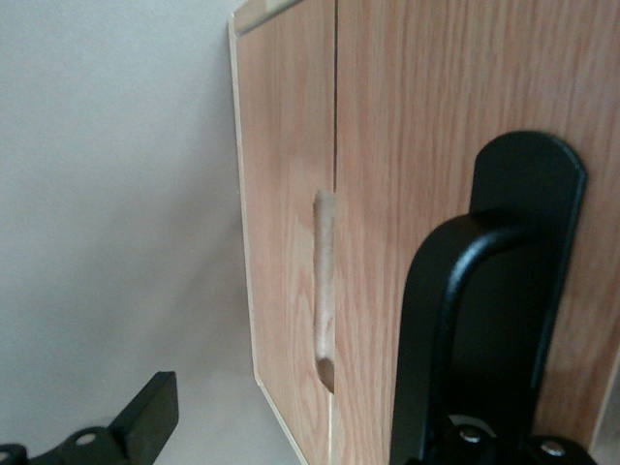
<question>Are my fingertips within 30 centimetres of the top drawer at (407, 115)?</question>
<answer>Yes</answer>
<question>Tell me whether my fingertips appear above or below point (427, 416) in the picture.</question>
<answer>Above</answer>
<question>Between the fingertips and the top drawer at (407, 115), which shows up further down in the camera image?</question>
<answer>The fingertips</answer>
